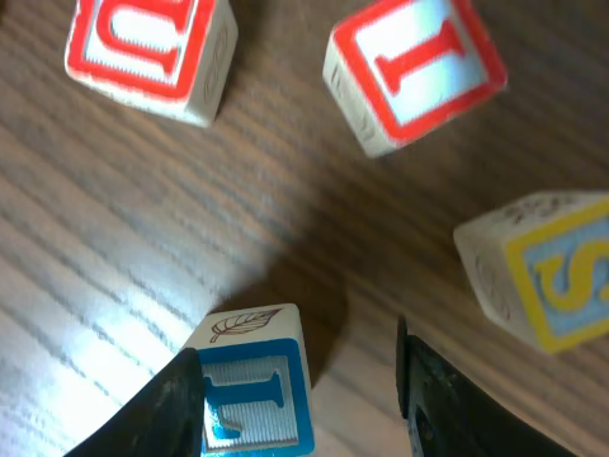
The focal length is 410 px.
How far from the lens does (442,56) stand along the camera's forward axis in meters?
0.092

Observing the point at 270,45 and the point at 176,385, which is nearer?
the point at 176,385

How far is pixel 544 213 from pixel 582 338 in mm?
30

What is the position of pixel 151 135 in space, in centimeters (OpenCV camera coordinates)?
(-4.6, -2.8, 12.1)

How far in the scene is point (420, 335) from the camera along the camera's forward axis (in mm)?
129

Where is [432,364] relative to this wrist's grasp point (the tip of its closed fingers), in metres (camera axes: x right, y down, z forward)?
(0.028, -0.009, -0.017)

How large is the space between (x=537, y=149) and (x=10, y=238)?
16.2cm

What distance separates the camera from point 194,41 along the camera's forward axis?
0.297 feet

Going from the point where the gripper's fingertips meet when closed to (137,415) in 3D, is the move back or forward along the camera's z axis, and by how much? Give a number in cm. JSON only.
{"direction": "back", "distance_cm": 3.0}

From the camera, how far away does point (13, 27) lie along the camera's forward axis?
0.118 meters

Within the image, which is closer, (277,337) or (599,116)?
(277,337)

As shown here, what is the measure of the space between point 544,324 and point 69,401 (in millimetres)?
139

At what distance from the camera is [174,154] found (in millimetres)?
122

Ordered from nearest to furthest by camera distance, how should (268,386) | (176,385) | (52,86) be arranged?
(176,385)
(268,386)
(52,86)

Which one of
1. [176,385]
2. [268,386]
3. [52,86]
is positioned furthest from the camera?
[52,86]

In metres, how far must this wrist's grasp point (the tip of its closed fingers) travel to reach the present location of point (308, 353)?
0.034

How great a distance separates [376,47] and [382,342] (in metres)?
0.084

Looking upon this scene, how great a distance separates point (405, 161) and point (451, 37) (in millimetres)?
39

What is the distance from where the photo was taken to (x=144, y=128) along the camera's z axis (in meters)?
0.121

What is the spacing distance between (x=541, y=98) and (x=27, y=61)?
153 mm

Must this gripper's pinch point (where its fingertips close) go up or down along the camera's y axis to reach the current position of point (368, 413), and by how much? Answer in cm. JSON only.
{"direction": "down", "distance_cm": 2.4}

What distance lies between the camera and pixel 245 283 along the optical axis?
0.413 ft

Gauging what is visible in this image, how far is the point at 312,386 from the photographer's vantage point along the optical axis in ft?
0.424

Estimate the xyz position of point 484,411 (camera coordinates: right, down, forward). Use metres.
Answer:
(0.027, 0.028, 0.063)

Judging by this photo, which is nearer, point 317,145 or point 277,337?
point 277,337

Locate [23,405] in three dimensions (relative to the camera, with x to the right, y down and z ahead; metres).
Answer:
(-0.091, 0.057, 0.128)

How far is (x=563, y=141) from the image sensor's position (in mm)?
124
